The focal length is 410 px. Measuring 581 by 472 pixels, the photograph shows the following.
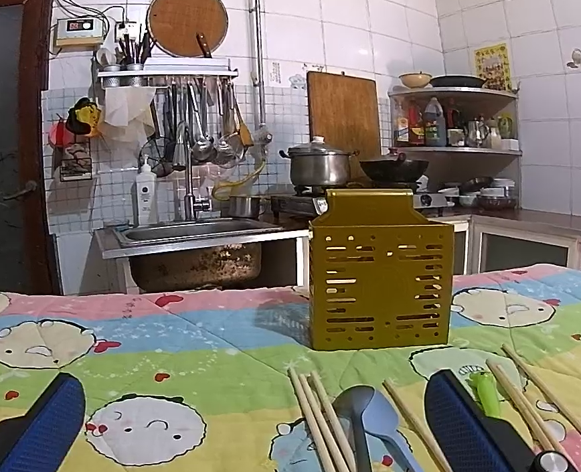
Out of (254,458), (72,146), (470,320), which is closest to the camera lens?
(254,458)

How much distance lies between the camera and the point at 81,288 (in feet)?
5.12

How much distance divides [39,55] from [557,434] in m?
1.88

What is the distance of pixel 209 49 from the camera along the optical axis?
1.69 meters

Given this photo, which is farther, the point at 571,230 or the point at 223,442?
the point at 571,230

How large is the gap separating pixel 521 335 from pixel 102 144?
1.60 meters

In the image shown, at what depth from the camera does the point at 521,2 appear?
1.82 meters

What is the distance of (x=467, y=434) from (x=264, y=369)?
1.022 feet

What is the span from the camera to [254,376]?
360mm

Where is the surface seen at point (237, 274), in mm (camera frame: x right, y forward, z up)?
(-174, 1347, -127)

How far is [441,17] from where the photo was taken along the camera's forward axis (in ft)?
7.76

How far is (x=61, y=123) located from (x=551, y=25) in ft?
7.96

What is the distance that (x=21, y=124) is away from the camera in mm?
1374

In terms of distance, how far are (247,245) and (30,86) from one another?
111.5cm

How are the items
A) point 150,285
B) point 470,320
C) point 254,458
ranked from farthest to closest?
point 150,285, point 470,320, point 254,458

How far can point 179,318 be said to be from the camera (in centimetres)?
50.5

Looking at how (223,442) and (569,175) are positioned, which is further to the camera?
(569,175)

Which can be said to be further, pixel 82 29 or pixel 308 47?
pixel 308 47

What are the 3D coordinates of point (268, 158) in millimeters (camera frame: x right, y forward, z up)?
(-99, 1873, 356)

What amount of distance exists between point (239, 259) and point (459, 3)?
221.1cm

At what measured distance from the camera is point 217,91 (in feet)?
5.59

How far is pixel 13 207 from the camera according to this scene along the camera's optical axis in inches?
55.40

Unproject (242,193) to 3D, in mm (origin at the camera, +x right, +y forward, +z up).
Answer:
(-208, 1801, 189)
